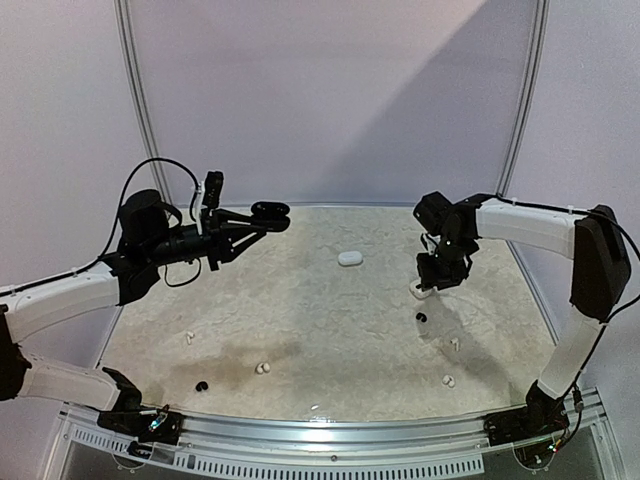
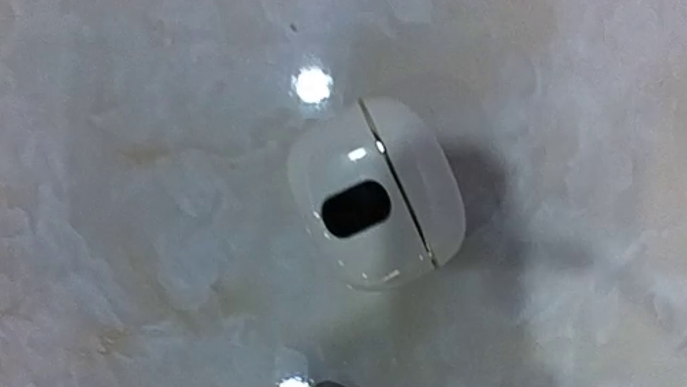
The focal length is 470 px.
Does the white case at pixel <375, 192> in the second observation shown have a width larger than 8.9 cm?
No.
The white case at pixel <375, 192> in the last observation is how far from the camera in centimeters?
12.4 cm.
